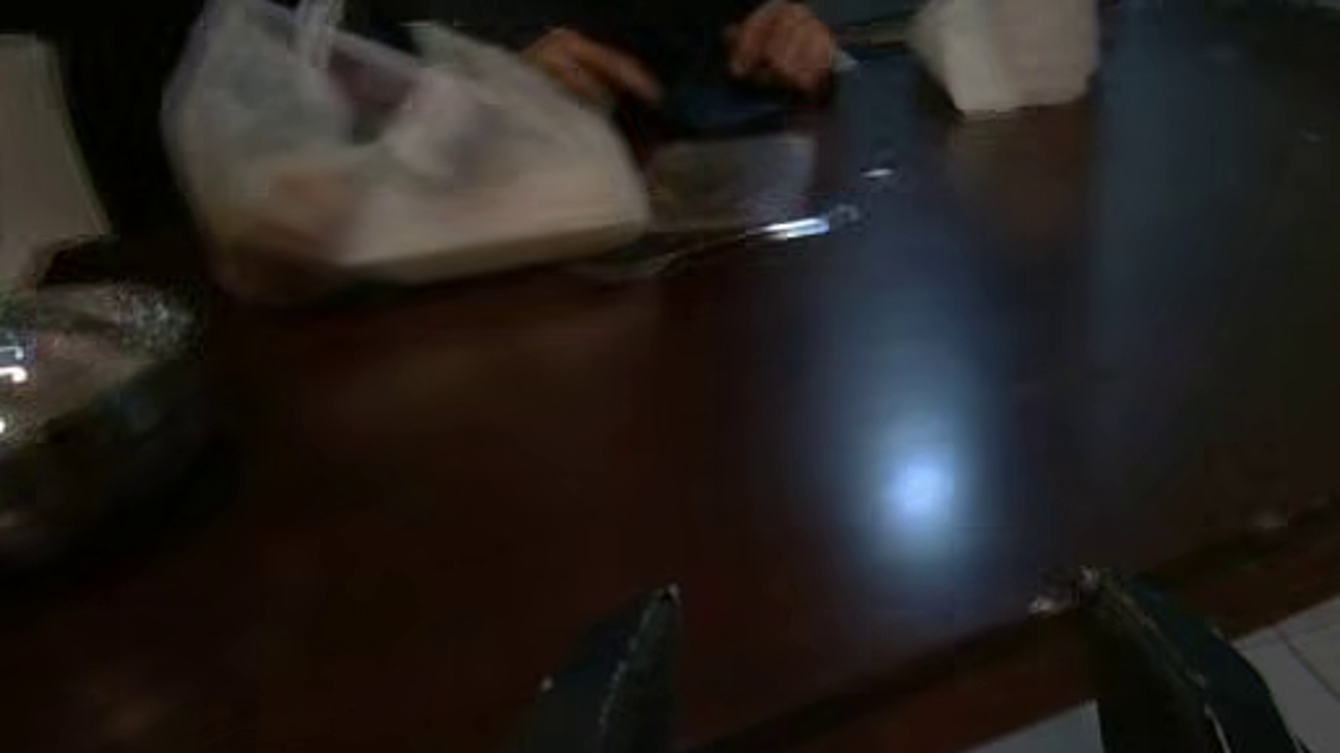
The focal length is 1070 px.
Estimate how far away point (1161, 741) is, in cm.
9.0
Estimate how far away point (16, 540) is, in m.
0.37
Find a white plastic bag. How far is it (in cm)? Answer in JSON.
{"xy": [337, 157], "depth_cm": 58.0}
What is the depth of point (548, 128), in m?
0.60
